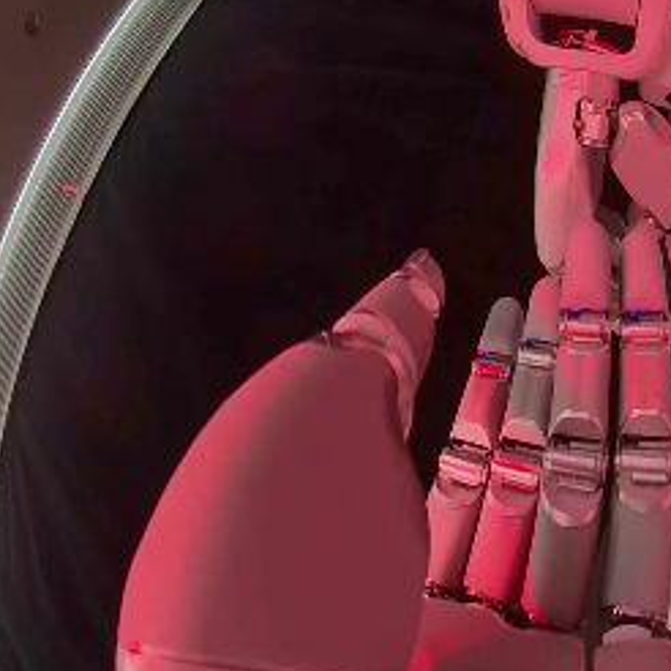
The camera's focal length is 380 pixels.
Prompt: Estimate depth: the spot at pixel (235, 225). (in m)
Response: 0.83 meters.

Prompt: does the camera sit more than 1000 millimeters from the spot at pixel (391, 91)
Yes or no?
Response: No.

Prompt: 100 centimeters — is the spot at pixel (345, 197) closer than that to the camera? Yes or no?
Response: Yes.

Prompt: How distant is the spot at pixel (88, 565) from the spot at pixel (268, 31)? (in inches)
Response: 52 inches.

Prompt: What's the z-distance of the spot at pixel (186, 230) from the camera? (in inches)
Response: 35 inches.

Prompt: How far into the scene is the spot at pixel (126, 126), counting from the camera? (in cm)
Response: 120 centimeters.

